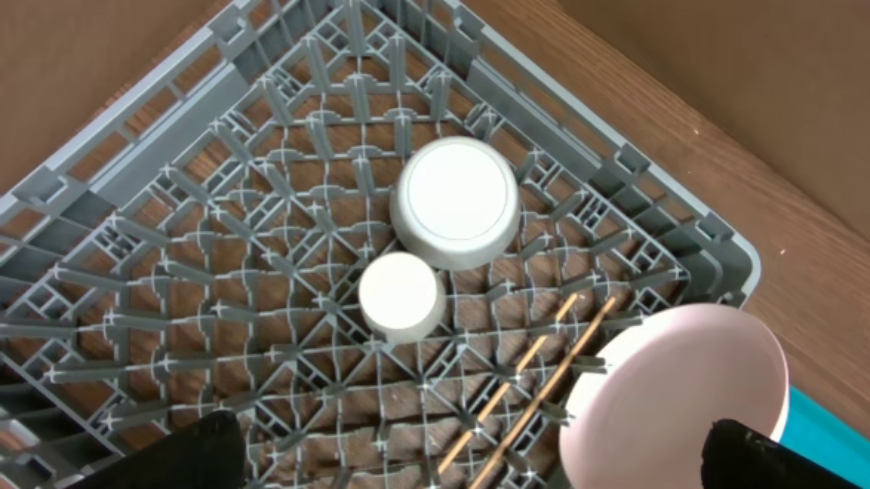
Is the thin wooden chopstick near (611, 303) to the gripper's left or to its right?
right
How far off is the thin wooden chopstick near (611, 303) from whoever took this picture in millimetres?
481
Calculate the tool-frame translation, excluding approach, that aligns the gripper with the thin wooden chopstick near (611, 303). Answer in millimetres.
136 to the right, then 171 down
